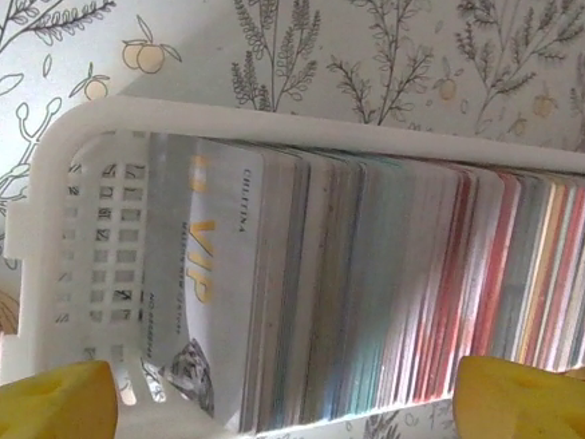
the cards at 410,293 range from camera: 17 cm
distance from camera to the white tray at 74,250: 17 cm
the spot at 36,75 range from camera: 15 cm
